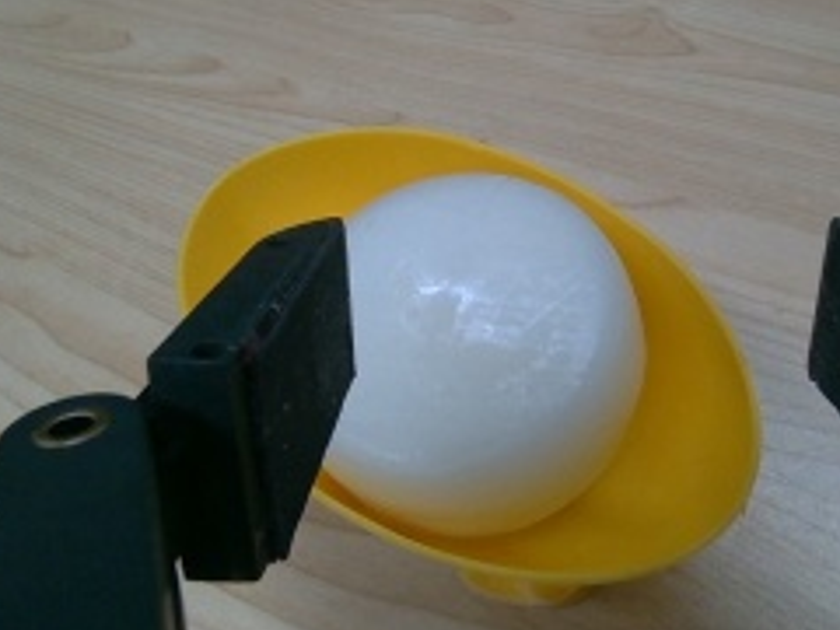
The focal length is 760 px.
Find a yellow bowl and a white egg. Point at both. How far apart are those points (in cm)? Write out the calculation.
Yellow bowl: at (666, 495), depth: about 12.8 cm
White egg: at (498, 334), depth: about 13.0 cm
Gap across the image: about 3.9 cm
Depth gap = 13.0 - 12.8 = 0.2 cm
Total distance = sqrt(gap across the image^2 + depth gap^2) = sqrt(3.9^2 + 0.2^2) = 3.9 cm
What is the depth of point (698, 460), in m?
0.13
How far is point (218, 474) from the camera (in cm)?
7.0
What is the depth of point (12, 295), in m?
0.24
